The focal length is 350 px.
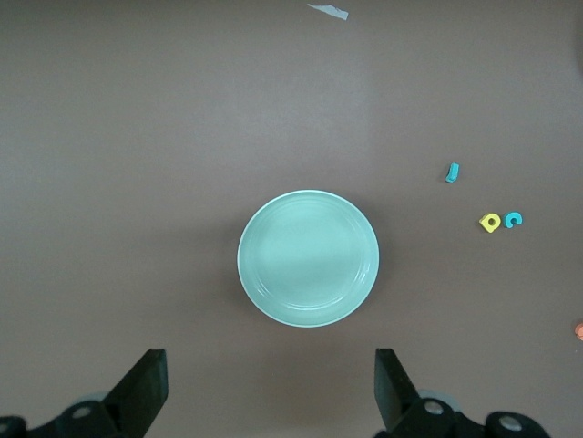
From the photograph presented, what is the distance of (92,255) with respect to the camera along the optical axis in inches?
19.88

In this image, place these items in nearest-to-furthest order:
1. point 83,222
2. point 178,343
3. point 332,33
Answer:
1. point 332,33
2. point 83,222
3. point 178,343

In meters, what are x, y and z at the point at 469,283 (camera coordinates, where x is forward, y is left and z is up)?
(0.528, -0.264, -0.091)

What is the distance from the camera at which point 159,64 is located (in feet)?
1.53

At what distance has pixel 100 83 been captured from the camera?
1.532 ft

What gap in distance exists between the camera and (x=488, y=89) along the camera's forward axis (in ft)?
1.58

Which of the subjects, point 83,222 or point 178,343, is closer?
point 83,222

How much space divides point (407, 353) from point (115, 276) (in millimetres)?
455

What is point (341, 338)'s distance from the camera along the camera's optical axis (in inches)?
21.13

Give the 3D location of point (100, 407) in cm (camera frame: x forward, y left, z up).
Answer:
(10.7, 5.9, -5.6)

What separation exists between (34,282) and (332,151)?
471 millimetres

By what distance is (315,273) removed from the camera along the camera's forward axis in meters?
0.51

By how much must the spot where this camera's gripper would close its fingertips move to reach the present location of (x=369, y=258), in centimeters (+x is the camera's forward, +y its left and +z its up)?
(33.4, -11.6, 1.2)

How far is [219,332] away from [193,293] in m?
0.07

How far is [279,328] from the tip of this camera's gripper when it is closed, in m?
0.38

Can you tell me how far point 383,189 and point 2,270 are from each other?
561mm

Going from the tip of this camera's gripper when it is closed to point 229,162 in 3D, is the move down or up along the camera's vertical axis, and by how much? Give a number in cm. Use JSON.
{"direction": "up", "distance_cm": 14.5}

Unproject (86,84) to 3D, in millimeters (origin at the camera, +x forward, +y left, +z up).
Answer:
(466, 278, 184)

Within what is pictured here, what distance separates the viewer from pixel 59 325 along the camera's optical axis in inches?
20.50

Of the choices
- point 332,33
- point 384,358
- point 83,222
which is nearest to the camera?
point 384,358

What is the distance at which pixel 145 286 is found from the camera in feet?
1.69

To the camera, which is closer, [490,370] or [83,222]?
[83,222]

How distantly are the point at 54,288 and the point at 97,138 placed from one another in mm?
229

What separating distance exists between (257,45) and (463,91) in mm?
287

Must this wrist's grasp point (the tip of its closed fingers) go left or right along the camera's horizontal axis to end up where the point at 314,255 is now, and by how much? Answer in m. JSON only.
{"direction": "right", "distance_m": 0.040}

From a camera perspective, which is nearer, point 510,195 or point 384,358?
point 384,358

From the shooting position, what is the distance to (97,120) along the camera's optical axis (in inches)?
18.68
